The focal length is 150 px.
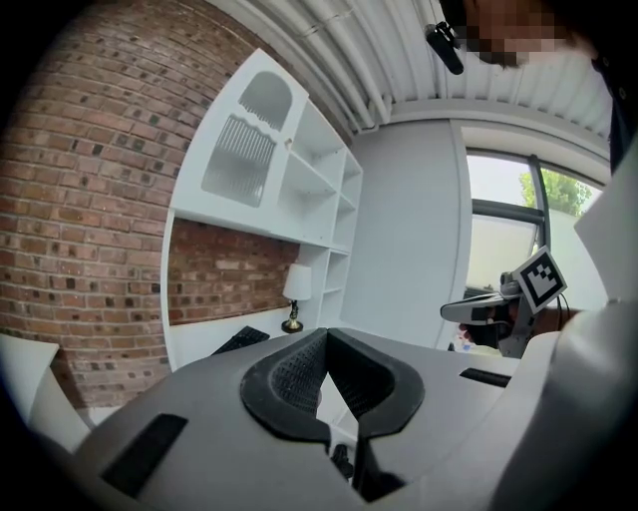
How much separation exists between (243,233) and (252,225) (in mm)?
351

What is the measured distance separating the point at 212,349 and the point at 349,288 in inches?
43.15

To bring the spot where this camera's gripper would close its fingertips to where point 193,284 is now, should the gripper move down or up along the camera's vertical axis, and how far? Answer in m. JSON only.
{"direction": "down", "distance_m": 0.083}

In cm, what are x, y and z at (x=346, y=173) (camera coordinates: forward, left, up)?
(107.7, -17.9, 62.5)

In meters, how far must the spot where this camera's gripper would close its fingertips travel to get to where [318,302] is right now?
0.759

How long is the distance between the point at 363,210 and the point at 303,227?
2.263ft

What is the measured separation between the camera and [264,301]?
87.6cm

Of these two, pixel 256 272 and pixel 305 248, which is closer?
pixel 256 272

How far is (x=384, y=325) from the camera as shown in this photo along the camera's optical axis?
1.131 metres

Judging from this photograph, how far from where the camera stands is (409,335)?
3.351 feet

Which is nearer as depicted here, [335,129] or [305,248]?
[305,248]

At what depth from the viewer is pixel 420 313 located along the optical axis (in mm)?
1006

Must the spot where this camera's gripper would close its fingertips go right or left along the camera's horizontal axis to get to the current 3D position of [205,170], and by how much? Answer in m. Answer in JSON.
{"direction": "left", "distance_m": 0.298}

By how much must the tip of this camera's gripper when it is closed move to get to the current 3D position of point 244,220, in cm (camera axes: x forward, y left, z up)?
(28.8, 23.3, 15.0)

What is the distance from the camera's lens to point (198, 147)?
0.837ft

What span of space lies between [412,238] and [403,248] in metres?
0.109

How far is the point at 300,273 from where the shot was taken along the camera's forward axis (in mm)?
771

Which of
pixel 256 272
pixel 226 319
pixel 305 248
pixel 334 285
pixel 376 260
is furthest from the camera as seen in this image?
pixel 376 260

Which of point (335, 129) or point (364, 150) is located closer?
point (335, 129)

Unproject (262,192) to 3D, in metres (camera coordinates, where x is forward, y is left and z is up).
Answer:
(0.435, 0.190, 0.194)

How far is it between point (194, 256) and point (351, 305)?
119.2 centimetres

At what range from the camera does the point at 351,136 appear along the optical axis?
56.99 inches

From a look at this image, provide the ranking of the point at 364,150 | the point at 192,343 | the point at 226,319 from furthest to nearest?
the point at 364,150 > the point at 226,319 > the point at 192,343

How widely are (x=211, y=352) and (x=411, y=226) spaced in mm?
1451

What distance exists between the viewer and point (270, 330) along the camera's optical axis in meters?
0.732

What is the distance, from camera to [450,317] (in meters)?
0.194

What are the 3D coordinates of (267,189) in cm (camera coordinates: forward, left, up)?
(44.6, 17.8, 20.8)
